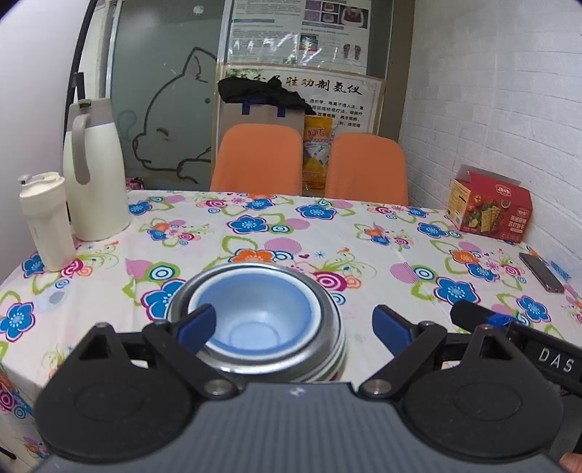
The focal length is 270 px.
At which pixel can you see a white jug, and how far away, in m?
[95,175], 0.351 m

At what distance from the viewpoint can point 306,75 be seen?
1297 mm

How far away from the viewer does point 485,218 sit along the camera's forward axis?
1.901 feet

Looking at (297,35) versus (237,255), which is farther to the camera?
(297,35)

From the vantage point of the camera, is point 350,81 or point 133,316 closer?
point 133,316

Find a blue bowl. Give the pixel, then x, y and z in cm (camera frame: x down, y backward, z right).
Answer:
[255,313], at (7.3, -27.1, -4.7)

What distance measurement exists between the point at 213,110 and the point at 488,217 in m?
1.430

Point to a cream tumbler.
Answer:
[44,218]

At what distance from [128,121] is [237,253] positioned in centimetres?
156.7

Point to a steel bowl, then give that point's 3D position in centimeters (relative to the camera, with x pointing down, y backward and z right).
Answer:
(255, 270), at (2.9, -27.4, -4.7)

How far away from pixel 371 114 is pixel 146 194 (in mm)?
1303

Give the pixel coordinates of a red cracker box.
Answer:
(491,211)

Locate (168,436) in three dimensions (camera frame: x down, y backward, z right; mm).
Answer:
(39, -40, -27)

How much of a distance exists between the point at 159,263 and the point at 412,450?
40.9 centimetres

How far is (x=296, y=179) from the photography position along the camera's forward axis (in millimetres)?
1038

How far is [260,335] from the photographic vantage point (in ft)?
0.819

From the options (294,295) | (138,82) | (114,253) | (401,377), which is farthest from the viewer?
(138,82)

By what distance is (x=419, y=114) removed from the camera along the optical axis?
1211 mm

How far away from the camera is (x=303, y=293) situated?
253 millimetres

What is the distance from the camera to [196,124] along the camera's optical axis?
1.422 m

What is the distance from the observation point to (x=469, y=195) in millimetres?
569

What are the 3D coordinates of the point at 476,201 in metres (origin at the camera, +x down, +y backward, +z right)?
(-0.101, -0.567, 0.436)

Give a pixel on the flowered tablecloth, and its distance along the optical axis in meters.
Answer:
[364, 255], 0.460 meters
